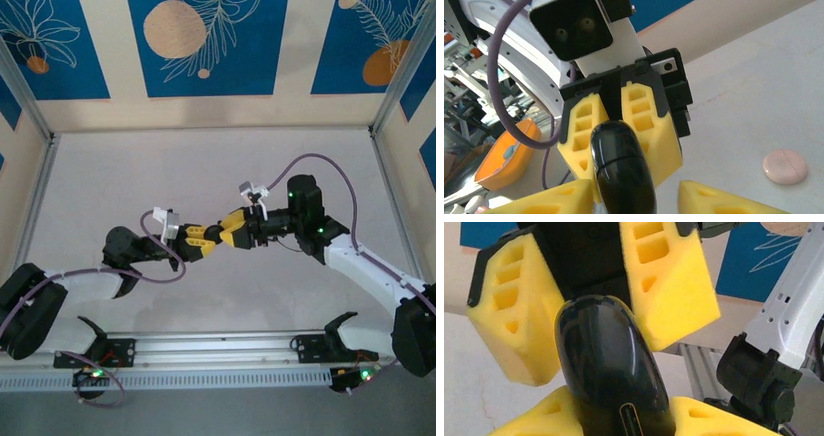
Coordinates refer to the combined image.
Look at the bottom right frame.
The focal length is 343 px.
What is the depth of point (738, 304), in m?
0.726
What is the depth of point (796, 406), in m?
0.588
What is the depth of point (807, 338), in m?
0.388
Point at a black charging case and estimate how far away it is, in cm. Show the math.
Pixel: (614, 401)
Edges: (574, 403), (660, 375)
Span in the image = sqrt((660 - 574)^2 + (403 - 375)^2) = 90 px
True span ≈ 1.8 cm
Depth = focal length * true span / span in the image = 343 * 1.8 / 90 = 6.9 cm
